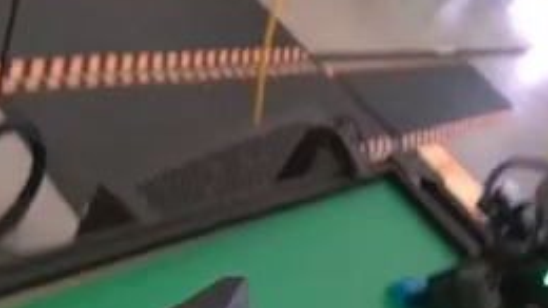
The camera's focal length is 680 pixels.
> What's the z-distance of pixel (211, 165) from the camera, in m? Answer in a sentence.
The distance between the lens and pixel (211, 165) is 1.14 m.
> Is pixel (175, 260) farther from the camera than pixel (220, 7), or is it the other way around? Answer in a sentence.
Between pixel (175, 260) and pixel (220, 7), the greater distance from the camera belongs to pixel (220, 7).
> closest to cam between pixel (247, 169) and pixel (452, 66)? Answer in a sentence.
Comparing how far pixel (247, 169) and pixel (452, 66) are from the camera, the nearer is pixel (247, 169).
> distance camera pixel (123, 163)
Measure in m. Answer in a sentence.
The image puts pixel (123, 163) at a depth of 1.91 m.
> Calculate the distance from pixel (175, 260) to pixel (123, 163). Measure in m. Answer in a sentence.
The distance of pixel (175, 260) from pixel (123, 163) is about 1.40 m.
